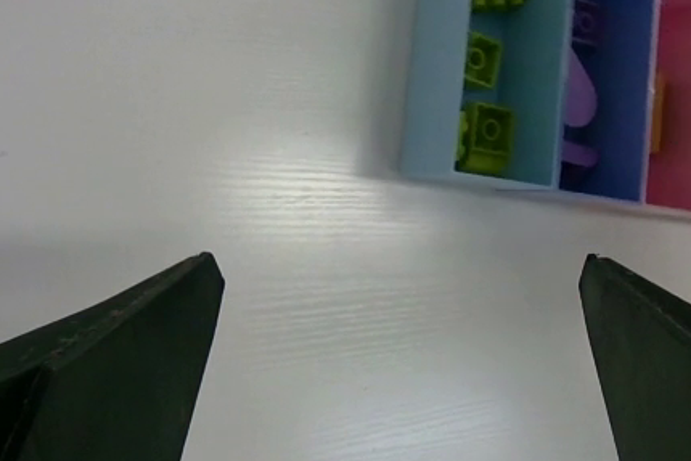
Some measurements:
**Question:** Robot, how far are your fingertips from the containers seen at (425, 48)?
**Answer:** 27.1 cm

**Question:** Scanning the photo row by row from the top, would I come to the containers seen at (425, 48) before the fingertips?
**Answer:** yes

